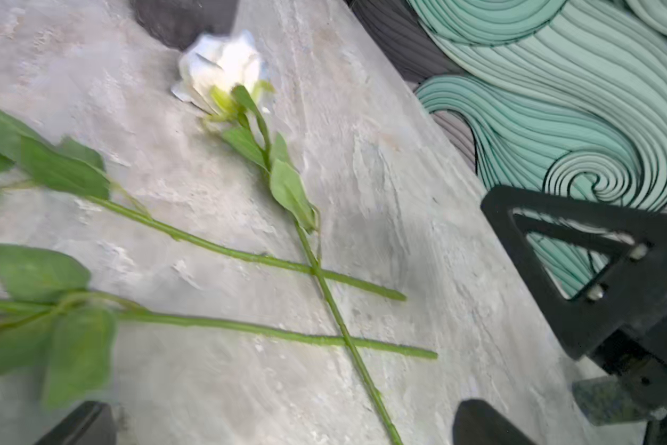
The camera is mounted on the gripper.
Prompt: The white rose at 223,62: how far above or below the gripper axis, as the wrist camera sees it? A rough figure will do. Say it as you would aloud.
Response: Six centimetres up

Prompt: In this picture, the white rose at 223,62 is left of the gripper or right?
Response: Left

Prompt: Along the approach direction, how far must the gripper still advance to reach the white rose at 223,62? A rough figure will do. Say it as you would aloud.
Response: Twenty-four centimetres

